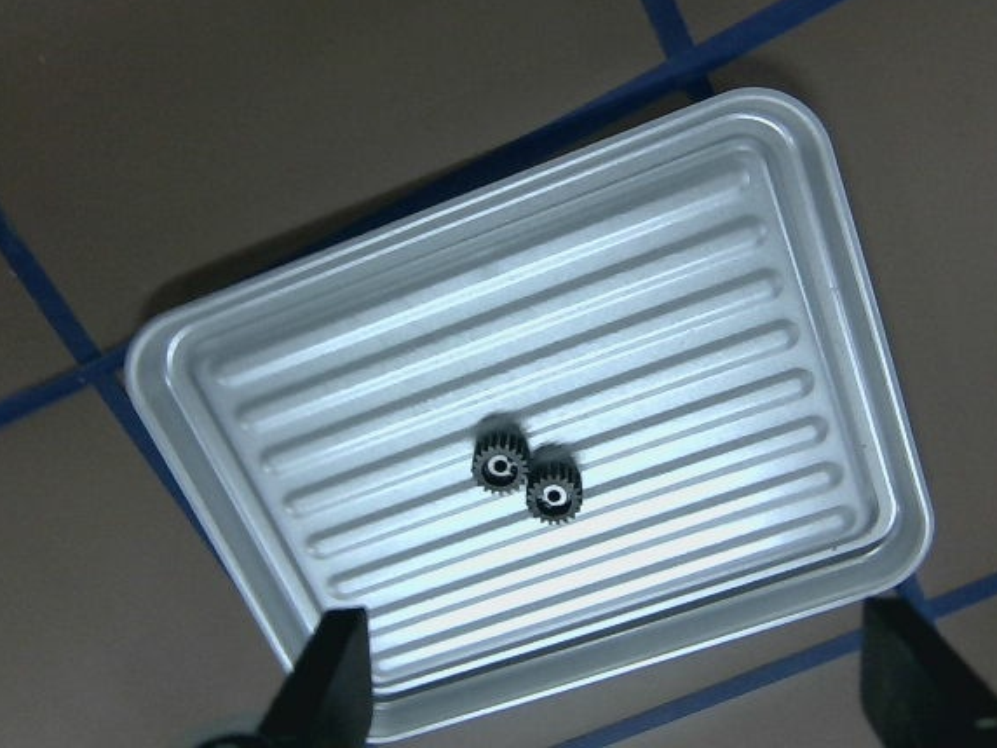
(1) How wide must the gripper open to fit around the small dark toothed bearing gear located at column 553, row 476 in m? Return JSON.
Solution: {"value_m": 0.020}
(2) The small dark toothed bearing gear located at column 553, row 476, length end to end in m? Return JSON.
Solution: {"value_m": 0.028}
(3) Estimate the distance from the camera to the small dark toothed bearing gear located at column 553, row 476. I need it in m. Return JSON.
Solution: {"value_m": 0.300}
